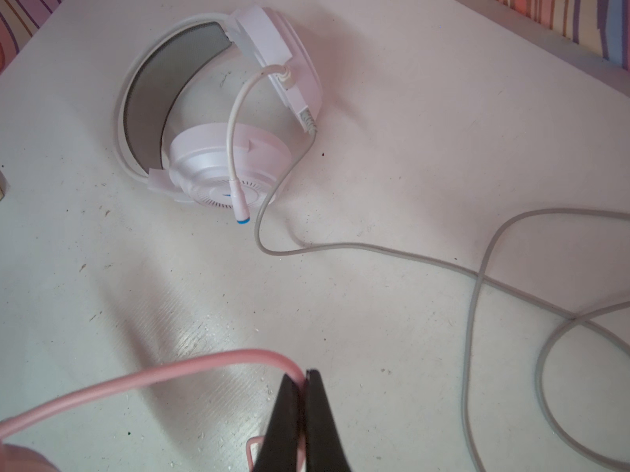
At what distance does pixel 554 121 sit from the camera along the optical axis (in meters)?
0.242

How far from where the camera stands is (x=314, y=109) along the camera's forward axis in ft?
0.729

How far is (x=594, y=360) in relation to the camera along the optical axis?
8.24 inches

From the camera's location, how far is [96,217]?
30.0 cm

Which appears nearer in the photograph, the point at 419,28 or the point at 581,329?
the point at 581,329

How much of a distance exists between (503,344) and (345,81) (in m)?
0.268

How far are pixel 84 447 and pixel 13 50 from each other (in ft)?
1.868

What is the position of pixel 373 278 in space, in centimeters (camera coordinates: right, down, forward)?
(5.1, 3.6, 24.2)

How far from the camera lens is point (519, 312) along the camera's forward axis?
221 millimetres

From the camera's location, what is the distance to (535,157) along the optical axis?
239 millimetres

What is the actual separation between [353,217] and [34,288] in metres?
0.380

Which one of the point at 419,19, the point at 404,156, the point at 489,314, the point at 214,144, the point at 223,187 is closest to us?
the point at 214,144

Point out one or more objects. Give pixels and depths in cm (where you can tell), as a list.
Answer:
- white headset (226,163): 18.1 cm
- pink cord (144,378)

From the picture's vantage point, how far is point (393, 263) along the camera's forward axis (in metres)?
0.242

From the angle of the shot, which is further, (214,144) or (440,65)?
(440,65)

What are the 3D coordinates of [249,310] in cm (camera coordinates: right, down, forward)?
(-6.4, 6.8, 25.4)

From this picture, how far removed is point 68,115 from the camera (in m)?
0.332

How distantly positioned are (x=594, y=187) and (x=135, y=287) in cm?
43.5
